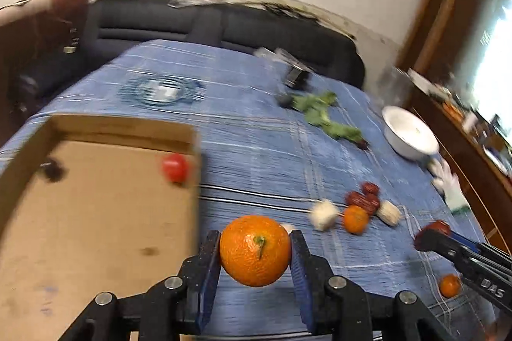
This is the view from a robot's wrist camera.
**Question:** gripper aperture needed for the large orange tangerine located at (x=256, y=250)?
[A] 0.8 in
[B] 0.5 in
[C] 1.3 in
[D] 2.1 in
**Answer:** [C] 1.3 in

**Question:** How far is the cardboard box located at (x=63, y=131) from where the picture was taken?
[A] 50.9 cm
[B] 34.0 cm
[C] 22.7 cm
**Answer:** [C] 22.7 cm

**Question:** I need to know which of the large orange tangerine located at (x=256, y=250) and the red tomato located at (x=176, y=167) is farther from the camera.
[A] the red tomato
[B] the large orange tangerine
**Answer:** [A] the red tomato

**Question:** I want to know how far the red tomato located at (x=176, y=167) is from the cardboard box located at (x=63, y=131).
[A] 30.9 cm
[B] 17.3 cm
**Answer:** [B] 17.3 cm

